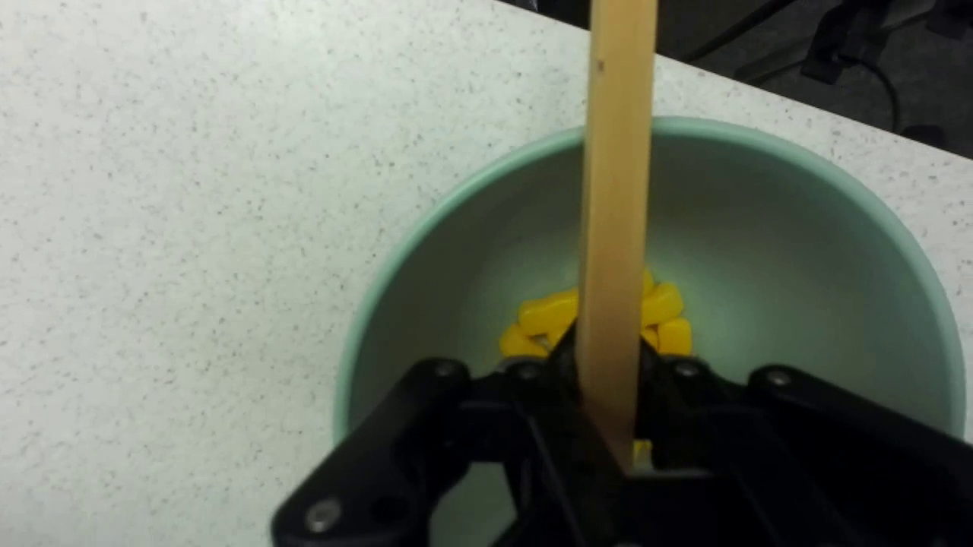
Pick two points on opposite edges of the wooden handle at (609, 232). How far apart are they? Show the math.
Physical size ≈ 1.5 cm
Endpoints: (582, 231), (645, 234)
Apparent size = √((645 - 582)² + (234 - 231)²) = 63 px
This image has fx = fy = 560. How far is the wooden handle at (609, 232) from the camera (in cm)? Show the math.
Distance = focal length · physical size / apparent size = 560 · 1.5 / 63 = 13.3 cm
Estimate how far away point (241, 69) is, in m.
0.214
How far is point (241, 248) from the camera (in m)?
0.226
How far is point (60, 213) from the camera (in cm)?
22.3
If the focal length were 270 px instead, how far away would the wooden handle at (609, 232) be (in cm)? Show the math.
Distance = focal length · physical size / apparent size = 270 · 1.5 / 63 = 6.4 cm
